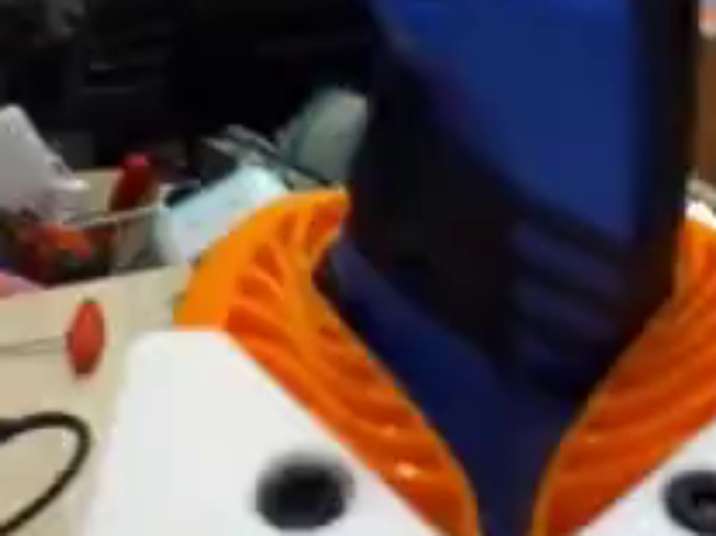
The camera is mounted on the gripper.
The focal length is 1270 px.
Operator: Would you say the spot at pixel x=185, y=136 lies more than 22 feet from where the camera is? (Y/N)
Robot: N
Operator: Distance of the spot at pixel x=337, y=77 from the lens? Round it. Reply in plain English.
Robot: 9 feet or so.
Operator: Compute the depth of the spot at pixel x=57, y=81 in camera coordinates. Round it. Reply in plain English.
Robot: The spot at pixel x=57, y=81 sits about 10 feet away.
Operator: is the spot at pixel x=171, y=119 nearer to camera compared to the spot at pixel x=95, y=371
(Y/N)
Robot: N
